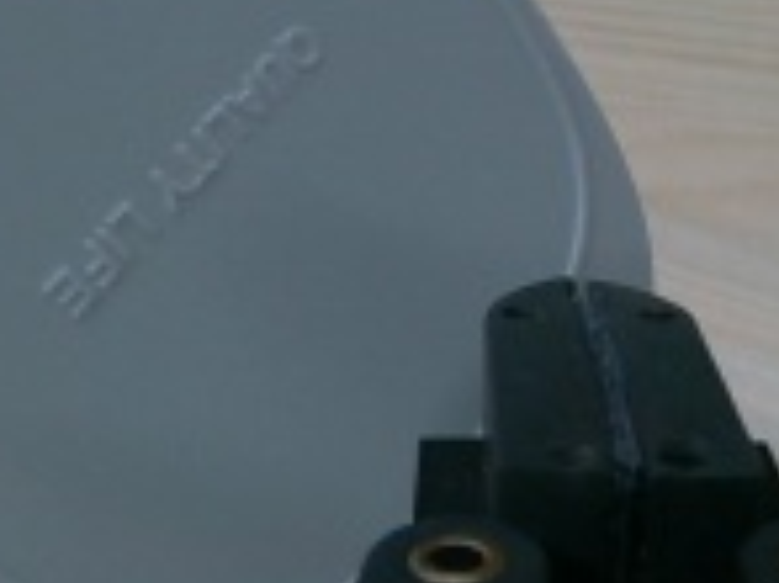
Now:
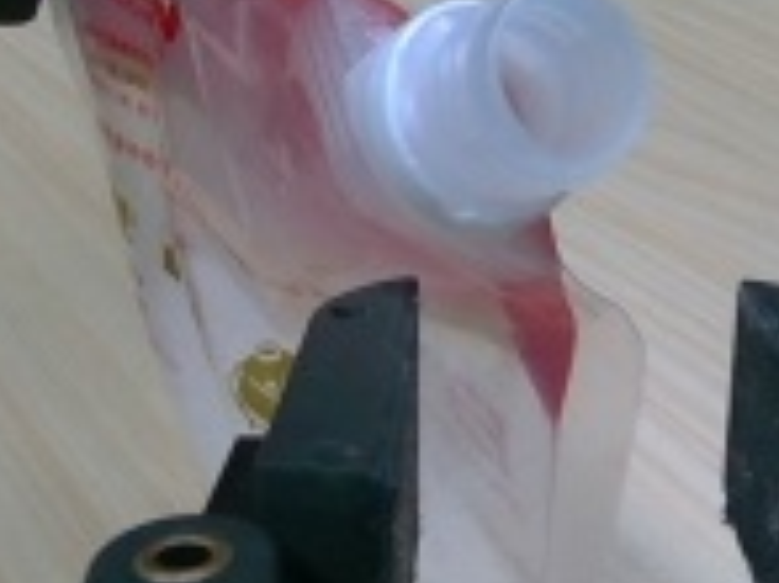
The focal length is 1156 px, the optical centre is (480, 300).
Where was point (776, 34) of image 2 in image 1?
out of view
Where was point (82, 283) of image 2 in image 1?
out of view
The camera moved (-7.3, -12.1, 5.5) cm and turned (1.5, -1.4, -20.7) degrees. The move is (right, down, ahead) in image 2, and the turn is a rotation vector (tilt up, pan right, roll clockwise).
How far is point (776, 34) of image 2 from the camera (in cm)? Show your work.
Same point in image 1: out of view, so can't triangulate
Estimated depth ≈ 45.2 cm
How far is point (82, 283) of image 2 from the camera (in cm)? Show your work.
Same point in image 1: out of view, so can't triangulate
Estimated depth ≈ 37.2 cm
